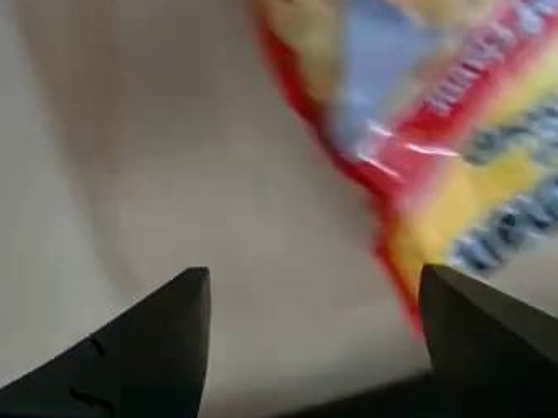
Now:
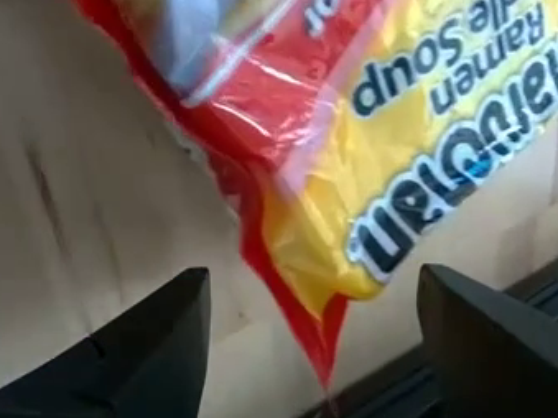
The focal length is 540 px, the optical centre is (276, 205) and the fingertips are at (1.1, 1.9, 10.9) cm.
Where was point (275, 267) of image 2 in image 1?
[391, 263]
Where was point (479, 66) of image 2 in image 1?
out of view
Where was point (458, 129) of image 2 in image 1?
[557, 176]
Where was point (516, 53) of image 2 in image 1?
out of view
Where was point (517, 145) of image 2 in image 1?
out of view
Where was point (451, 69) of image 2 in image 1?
[557, 133]
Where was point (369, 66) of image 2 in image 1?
[484, 133]
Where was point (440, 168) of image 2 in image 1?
[537, 205]
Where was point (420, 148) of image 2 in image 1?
[520, 190]
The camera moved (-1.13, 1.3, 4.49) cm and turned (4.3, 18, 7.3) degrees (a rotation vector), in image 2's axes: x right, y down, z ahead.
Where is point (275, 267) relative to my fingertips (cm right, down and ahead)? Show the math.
In image 1: (391, 263)
Lens distortion: small
Without the rotation = (391, 263) rotated by (-4.3, -18, -7.3) degrees = (229, 299)
Parallax in x = 229 - 275 = -46 px
Pixels from centre = 229 - 276 = -47 px
Depth = (focal length · move right - pixels from centre · move ahead) / parallax = (540 · (-1.13) - (-47) · 4.49) / (-46) = (-610.2 - (-211.03)) / (-46) = -399.17 / (-46) = 8.7 cm
Right of the camera = (x - centre x) · depth / focal length = (275 - 276) · 8.7 / 540 = 0.0 cm
Down from the camera = (y - centre y) · depth / focal length = (267 - 205) · 8.7 / 540 = 1.0 cm
From the fingertips = (right, down, depth) - fingertips = (0.0, 1.0, 8.7) - (1.1, 1.9, 10.9) = (-1.1, -0.9, -2.2) cm
If I closed now, would that point be between the fingertips? maybe
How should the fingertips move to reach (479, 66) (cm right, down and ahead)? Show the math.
In image 1: out of view, so can't triangulate
Estimated depth ≈ 10.8 cm
Right of the camera = (x - centre x) · depth / focal length = (479 - 276) · 10.8 / 540 = 4.1 cm
Down from the camera = (y - centre y) · depth / focal length = (66 - 205) · 10.8 / 540 = -2.8 cm
From the fingertips = (right, down, depth) - fingertips = (4.1, -2.8, 10.8) - (1.1, 1.9, 10.9) = (3.0, -4.7, -0.1) cm
If I closed now, would that point be between the fingertips? no
